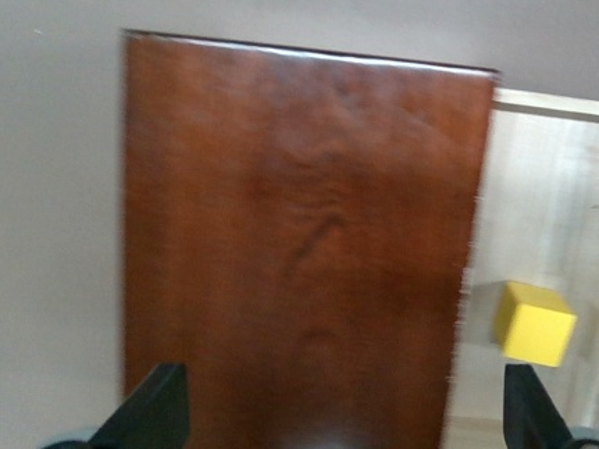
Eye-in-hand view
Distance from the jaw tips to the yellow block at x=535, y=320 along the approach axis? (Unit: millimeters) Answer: ~263 mm.
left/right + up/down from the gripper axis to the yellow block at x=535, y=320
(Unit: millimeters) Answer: 134 mm right, then 79 mm down.
